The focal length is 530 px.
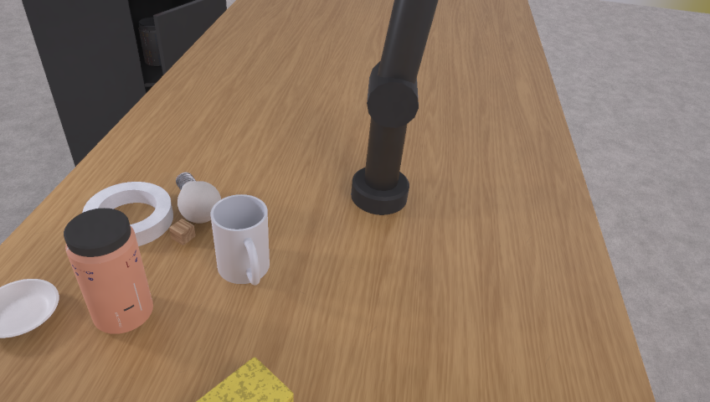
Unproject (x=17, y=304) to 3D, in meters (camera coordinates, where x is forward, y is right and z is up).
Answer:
(0.616, -0.393, -0.120)

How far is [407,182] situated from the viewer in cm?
80.2

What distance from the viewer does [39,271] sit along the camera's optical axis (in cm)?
66.1

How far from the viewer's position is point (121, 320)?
22.91 inches

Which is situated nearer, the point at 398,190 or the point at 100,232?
the point at 100,232

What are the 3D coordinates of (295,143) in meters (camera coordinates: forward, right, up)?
(0.923, -0.103, 0.100)

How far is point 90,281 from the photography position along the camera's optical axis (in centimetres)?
53.9

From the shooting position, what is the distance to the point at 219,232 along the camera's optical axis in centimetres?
62.1

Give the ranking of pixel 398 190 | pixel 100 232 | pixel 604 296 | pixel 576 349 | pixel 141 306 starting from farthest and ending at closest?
1. pixel 398 190
2. pixel 604 296
3. pixel 576 349
4. pixel 141 306
5. pixel 100 232

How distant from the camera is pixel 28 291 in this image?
0.63 metres

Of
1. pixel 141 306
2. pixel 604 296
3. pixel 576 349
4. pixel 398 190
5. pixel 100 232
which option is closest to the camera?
pixel 100 232

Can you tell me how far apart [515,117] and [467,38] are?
39.0 centimetres

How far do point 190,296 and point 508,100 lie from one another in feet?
2.52

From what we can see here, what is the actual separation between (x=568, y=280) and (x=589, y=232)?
118mm

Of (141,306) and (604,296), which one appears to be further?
(604,296)

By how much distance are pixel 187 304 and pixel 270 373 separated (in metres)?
0.17

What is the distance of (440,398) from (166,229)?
16.75 inches

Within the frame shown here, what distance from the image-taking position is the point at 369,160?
76.3cm

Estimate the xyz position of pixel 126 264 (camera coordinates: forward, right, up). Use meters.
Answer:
(0.545, -0.235, -0.065)

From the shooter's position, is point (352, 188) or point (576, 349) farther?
point (352, 188)

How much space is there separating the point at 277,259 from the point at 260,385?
0.697 feet

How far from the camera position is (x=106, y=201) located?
743mm

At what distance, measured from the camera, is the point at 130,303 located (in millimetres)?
575
